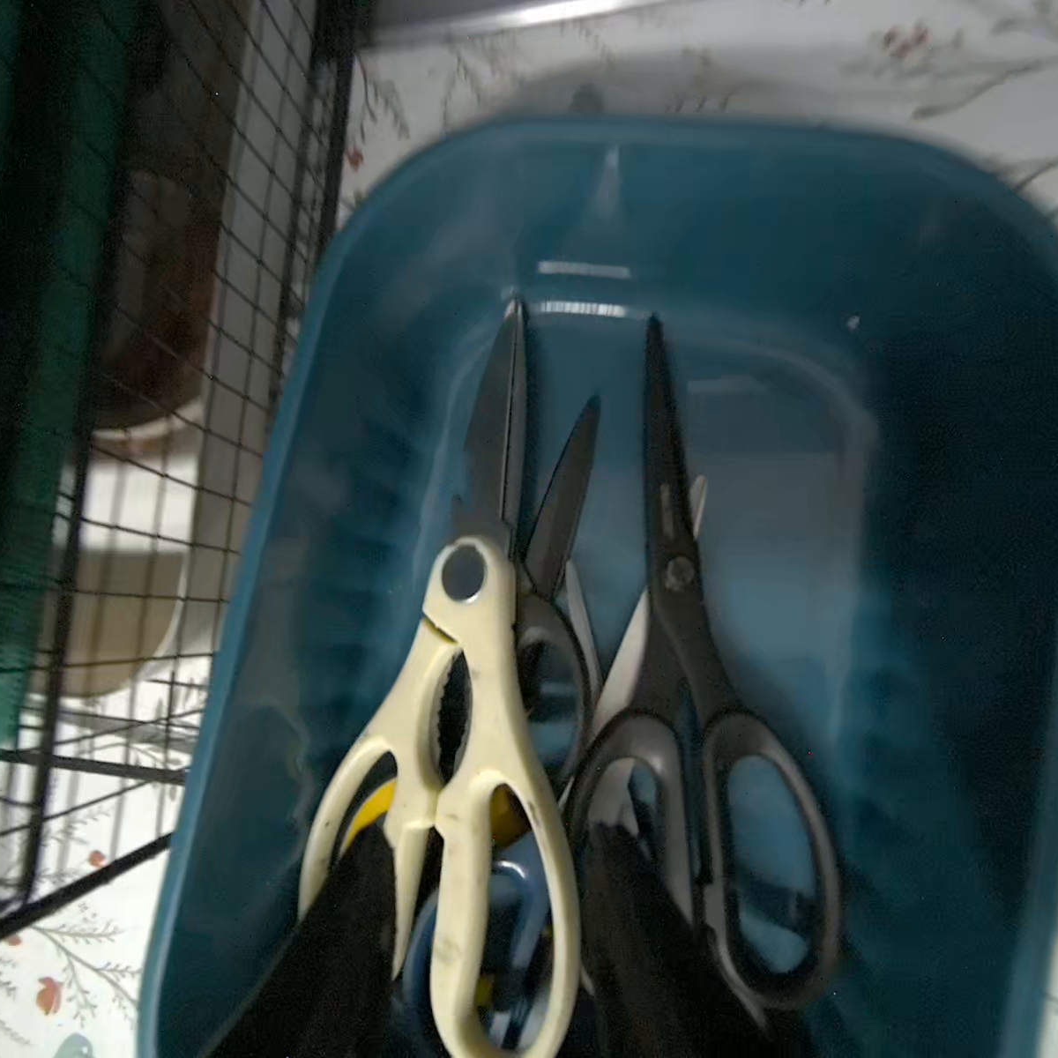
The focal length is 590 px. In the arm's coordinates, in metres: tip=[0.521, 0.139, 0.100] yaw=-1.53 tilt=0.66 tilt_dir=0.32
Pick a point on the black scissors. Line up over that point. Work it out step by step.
Black scissors: at (644, 736)
Spot straight below the gripper: (573, 765)
Offset right in the image ≈ 0.018 m
Offset up in the image ≈ 0.007 m
Image right, in the arm's axes = (cos(yaw), sin(yaw)) = (cos(-1.53), sin(-1.53)) = (0.041, -0.999)
Image up, in the arm's axes = (-sin(yaw), cos(yaw)) = (0.999, 0.041)
Move = offset right · image right + offset up · image up = 0.018 · (0.041, -0.999) + 0.007 · (0.999, 0.041) = (0.008, -0.018) m
Goal = tip + move = (0.521, 0.139) + (0.008, -0.018) = (0.529, 0.121) m
Distance to move = √(0.008² + (-0.018)²) = 0.01970 m
Lined up before the move (within 0.02 m)? 0.01970 < 0.02, so yes
